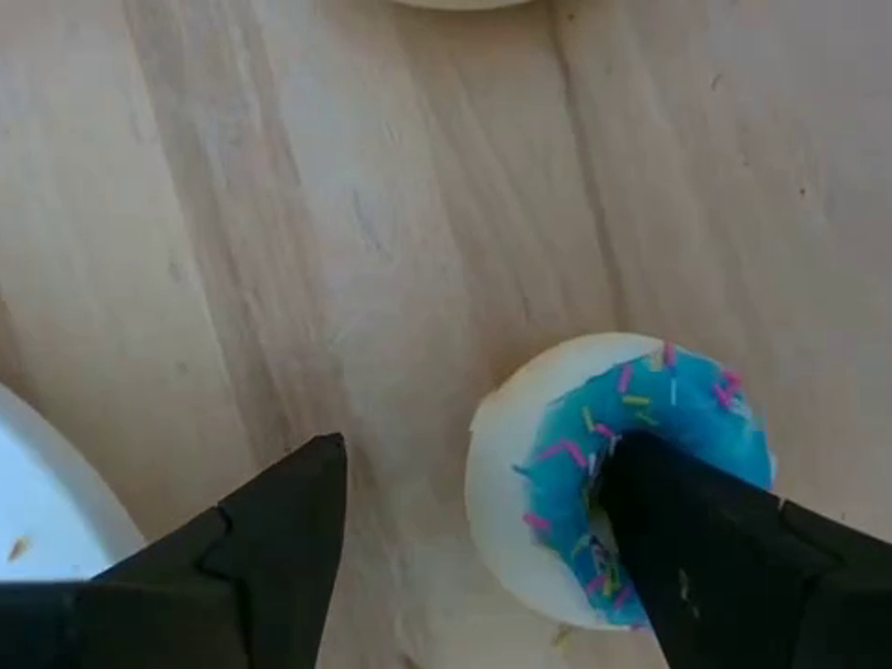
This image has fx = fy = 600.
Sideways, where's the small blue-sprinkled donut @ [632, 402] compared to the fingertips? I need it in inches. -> right by 0.9
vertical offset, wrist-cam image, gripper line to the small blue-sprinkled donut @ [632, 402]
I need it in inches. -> up by 0.6
